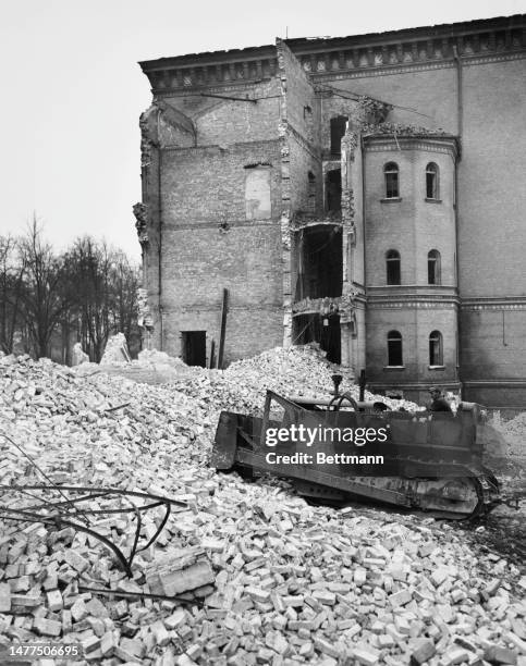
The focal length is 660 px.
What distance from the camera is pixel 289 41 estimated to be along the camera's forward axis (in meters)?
30.4

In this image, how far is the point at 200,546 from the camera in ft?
27.3

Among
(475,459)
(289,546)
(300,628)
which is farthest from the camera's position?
(475,459)

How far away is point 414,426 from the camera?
37.3ft

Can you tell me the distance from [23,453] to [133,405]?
3.91 m

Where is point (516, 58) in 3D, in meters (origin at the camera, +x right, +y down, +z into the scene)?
(10.86, -11.77, 28.30)

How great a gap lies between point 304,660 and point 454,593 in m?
2.46

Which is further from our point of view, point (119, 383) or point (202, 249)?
point (202, 249)

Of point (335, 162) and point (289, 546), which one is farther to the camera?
point (335, 162)

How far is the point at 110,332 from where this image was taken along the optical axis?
5212 cm

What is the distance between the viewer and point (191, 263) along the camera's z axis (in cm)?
2852

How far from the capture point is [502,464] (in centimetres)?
1758

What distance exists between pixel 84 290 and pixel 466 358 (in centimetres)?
2397

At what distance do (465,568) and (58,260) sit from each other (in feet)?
131

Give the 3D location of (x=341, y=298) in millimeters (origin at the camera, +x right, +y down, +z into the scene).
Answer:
(2977, -1302, 25094)

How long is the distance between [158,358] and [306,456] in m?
13.3

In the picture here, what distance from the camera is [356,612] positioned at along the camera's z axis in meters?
7.71

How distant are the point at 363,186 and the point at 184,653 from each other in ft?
75.0

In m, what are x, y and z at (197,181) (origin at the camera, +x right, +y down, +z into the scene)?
(-2.80, -6.50, 28.30)

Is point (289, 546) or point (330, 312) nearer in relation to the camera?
point (289, 546)

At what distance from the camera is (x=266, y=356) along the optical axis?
24.1 meters

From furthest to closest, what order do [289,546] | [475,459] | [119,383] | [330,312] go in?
[330,312] → [119,383] → [475,459] → [289,546]

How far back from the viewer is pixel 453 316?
27406 mm
